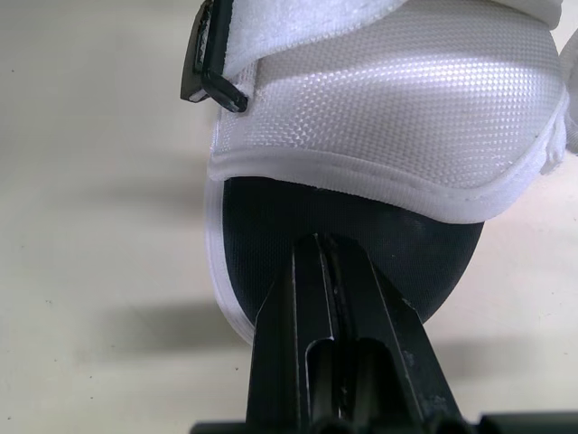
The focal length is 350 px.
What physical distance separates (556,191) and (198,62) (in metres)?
0.173

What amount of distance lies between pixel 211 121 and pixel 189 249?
0.152 ft

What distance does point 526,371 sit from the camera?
137 millimetres

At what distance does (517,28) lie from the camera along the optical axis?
0.307 ft

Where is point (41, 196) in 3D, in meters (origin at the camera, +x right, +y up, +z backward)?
(-0.075, 0.006, -0.107)

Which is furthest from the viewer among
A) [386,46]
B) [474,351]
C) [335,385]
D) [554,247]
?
[554,247]

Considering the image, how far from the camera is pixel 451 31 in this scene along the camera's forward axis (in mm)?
87

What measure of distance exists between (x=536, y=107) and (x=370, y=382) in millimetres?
84

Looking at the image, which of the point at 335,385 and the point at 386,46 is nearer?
the point at 335,385

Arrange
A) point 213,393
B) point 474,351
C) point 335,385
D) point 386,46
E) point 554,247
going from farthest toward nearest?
point 554,247
point 474,351
point 213,393
point 386,46
point 335,385

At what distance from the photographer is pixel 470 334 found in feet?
0.434

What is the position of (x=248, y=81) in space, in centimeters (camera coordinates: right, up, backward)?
(-1.0, 3.1, -8.2)

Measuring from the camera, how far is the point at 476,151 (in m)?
0.087

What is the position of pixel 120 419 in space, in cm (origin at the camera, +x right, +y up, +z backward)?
(-4.8, -5.7, -9.9)

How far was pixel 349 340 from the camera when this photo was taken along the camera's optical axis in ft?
0.202

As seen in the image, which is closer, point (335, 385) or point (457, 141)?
point (335, 385)

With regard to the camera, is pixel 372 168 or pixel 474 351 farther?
pixel 474 351

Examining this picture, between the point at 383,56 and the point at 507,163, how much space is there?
0.041 m

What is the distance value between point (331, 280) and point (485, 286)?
0.098 m

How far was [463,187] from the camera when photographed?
0.085 meters

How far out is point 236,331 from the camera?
11.2cm

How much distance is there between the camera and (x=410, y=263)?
0.340 feet

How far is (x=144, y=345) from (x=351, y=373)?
0.229 ft
